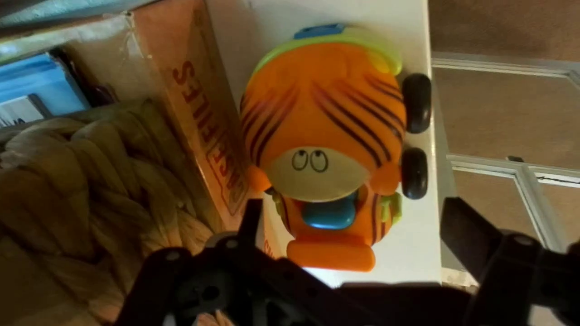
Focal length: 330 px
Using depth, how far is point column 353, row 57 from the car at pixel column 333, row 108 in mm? About 22 mm
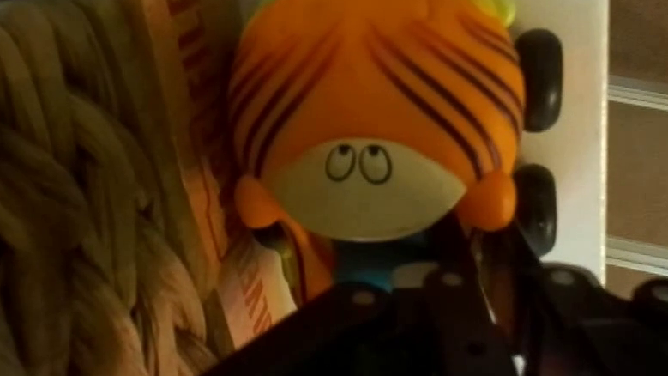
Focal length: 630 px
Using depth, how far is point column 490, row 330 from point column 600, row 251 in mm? About 129 mm
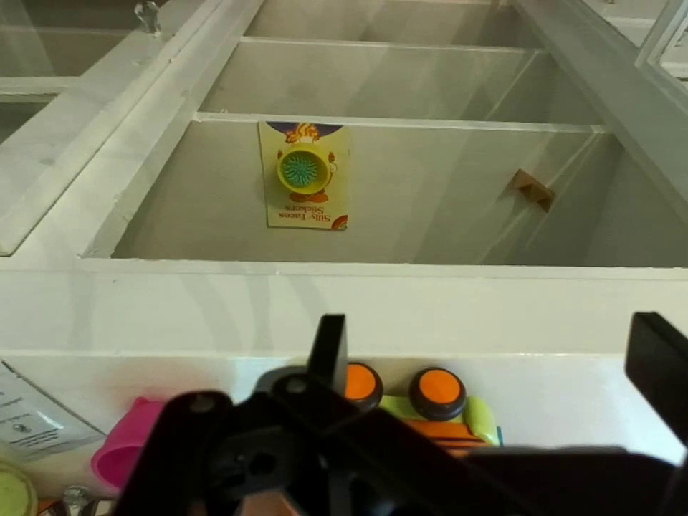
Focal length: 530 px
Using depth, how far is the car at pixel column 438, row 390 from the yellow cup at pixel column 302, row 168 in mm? About 393 mm
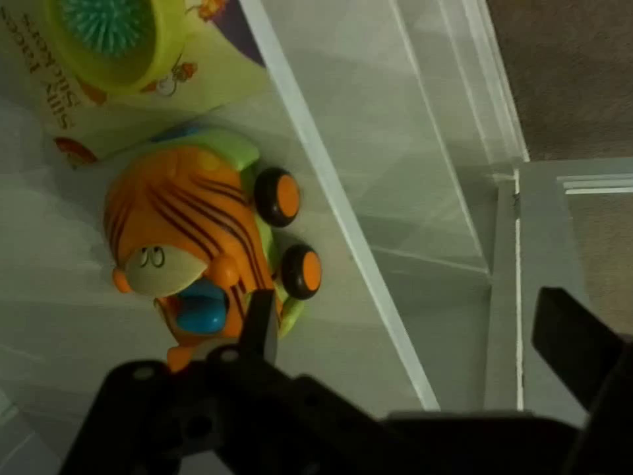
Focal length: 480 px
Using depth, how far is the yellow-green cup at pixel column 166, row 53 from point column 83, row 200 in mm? About 139 mm
